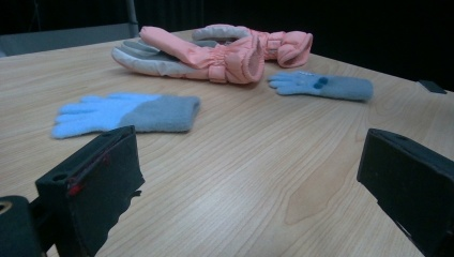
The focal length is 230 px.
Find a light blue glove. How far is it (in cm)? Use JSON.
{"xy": [352, 88], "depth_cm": 29.8}
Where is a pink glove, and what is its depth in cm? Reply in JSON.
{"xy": [286, 46], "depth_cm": 37.6}
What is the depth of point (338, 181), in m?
0.181
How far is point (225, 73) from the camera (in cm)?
30.0
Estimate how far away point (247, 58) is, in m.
0.280
